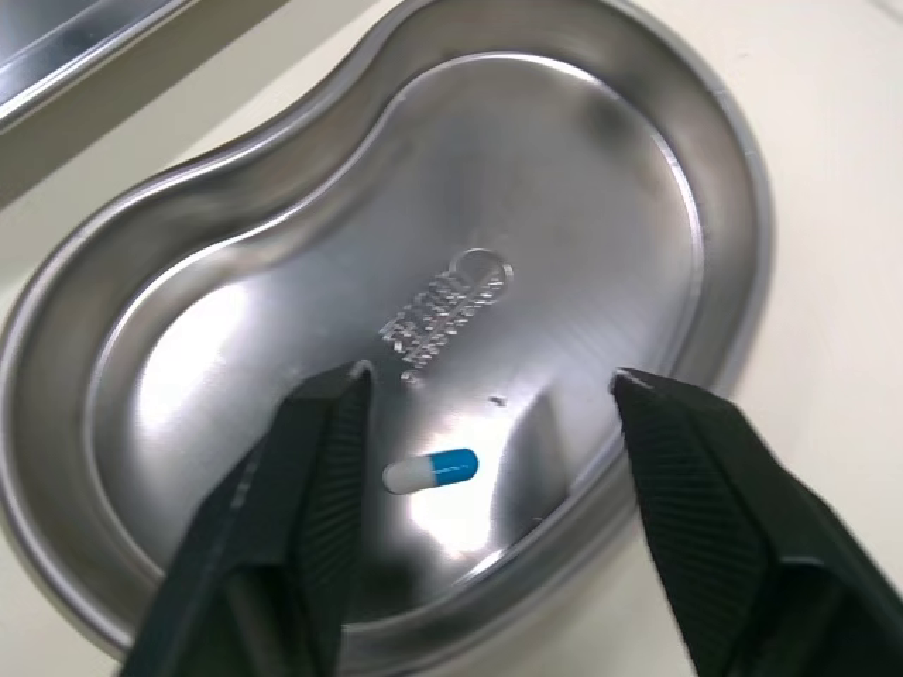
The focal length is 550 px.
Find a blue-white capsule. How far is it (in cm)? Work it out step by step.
Pixel: (431, 470)
Opposite edges: (383, 481), (478, 461)
Apparent size = √((478 - 383)² + (481 - 461)²) = 97 px
Real size ≈ 2.2 cm
Depth = focal length · real size / apparent size = 550 · 2.2 / 97 = 12.5 cm
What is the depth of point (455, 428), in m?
0.129
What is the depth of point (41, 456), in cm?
10.0
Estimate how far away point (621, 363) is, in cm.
14.0
